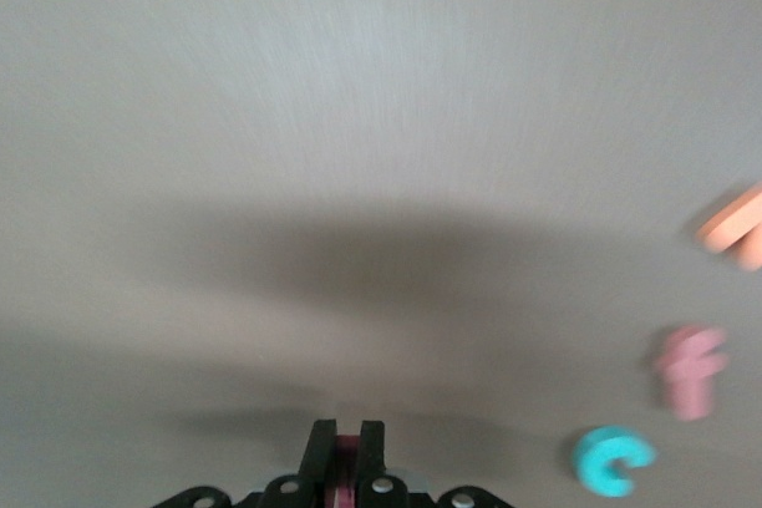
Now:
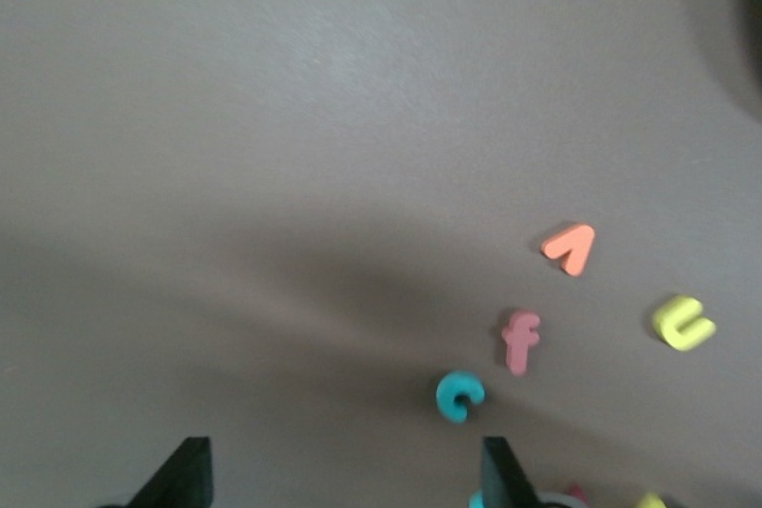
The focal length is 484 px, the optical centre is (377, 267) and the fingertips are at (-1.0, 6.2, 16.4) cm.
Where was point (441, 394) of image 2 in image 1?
[586, 463]
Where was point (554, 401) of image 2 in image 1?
[759, 448]
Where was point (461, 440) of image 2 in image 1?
out of view
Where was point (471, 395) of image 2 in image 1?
[632, 457]
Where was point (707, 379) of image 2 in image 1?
out of view
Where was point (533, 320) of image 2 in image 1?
[706, 340]
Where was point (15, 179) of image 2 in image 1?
out of view
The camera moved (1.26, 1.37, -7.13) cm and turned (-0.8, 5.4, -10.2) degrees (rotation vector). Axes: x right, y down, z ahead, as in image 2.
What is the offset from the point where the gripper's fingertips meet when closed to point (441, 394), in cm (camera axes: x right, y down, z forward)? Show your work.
Match in image 1: (586, 463)
Lens distortion: small
With the camera's turn undone = (586, 463) rotated by (0.8, -5.4, 10.2) degrees = (498, 478)
Disparity in y = 478 − 394 = 84 px
Pixels from centre = 478 − 267 = 211 px
Depth = (focal length × move down − pixels from centre × move ahead) / disparity = (484 × 1.37 − 211 × (-7.13)) / 84 = (663.08 − (-1504.43)) / 84 = 2167.51 / 84 = 25.8 cm
Right of the camera = (x − centre x) × depth / focal length = (441 − 377) × 25.8 / 484 = 3.4 cm
Down from the camera = (y − centre y) × depth / focal length = (394 − 267) × 25.8 / 484 = 6.8 cm
Offset = (right, down, depth) − fingertips = (3.4, 6.8, 25.8) − (-1.0, 6.2, 16.4) = (4.4, 0.6, 9.4) cm
Between the fingers? no
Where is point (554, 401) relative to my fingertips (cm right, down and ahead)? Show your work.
Match in image 1: (759, 448)
Lens distortion: small
With the camera's turn undone = (759, 448) rotated by (0.8, -5.4, 10.2) degrees = (654, 486)
Disparity in x = 654 − 554 = 100 px
Pixels from centre = 654 − 377 = 277 px
Depth = (focal length × move right − pixels from centre × move ahead) / disparity = (484 × 1.26 − 277 × (-7.13)) / 100 = (609.84 − (-1975.01)) / 100 = 2584.85 / 100 = 25.8 cm
Right of the camera = (x − centre x) × depth / focal length = (554 − 377) × 25.8 / 484 = 9.4 cm
Down from the camera = (y − centre y) × depth / focal length = (401 − 267) × 25.8 / 484 = 7.1 cm
Offset = (right, down, depth) − fingertips = (9.4, 7.1, 25.8) − (-1.0, 6.2, 16.4) = (10.4, 0.9, 9.4) cm
Between the fingers? no
